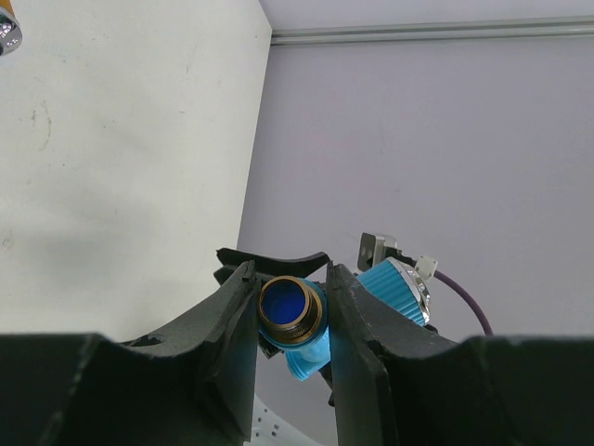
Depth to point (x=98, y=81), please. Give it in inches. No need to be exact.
16 in.

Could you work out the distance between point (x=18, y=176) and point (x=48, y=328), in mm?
158 mm.

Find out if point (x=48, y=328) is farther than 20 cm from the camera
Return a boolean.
True

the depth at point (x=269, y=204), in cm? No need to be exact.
83 cm.

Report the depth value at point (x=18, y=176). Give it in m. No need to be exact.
0.33 m.

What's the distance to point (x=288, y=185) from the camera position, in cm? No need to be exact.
82 cm.

